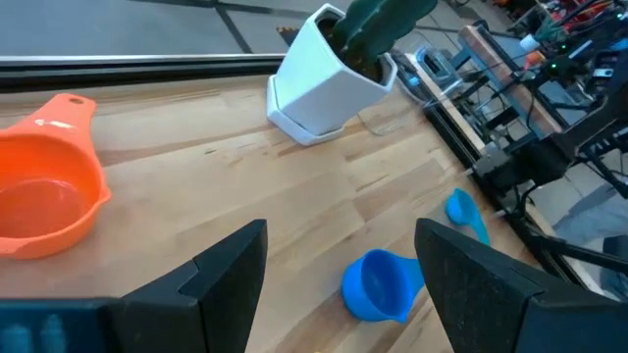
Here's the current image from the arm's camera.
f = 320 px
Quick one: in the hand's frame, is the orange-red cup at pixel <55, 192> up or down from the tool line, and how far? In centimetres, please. 4.6 cm down
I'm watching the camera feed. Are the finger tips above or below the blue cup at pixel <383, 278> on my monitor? above
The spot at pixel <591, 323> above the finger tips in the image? no
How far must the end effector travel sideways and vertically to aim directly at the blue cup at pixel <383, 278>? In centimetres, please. 7.1 cm to the right and 19.3 cm down
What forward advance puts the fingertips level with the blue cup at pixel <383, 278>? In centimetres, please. approximately 22.9 cm
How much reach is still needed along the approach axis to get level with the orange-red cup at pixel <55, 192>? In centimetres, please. approximately 14.7 cm
